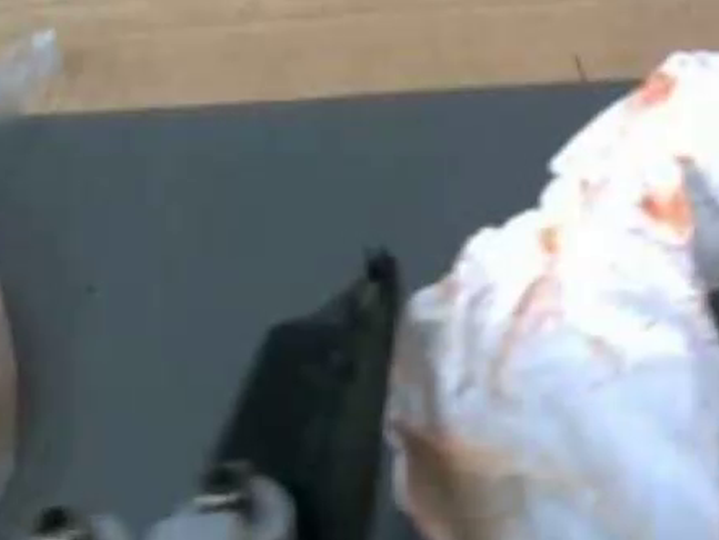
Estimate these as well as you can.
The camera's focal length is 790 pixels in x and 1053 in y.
How far does the surface at column 438, row 381 lie from the point of view of this shot? Tell me briefly.
It's roughly 4.4 inches from the lens.
How far does the surface at column 21, row 334 lie from the point of view of this shot? Tell me briefly.
It's roughly 6.3 inches from the lens.
How far does the surface at column 666, row 480 lie from the point of view of this shot? Tell me briefly.
It's roughly 3.6 inches from the lens.
How far does the crumpled white tissue at column 615, row 340 lie from the point of view of this shot? Tell me briefly.
It's roughly 4.0 inches from the lens.
How far does the surface at column 91, row 132 lie from the point of view of this shot? Tell me briefly.
It's roughly 8.0 inches from the lens.
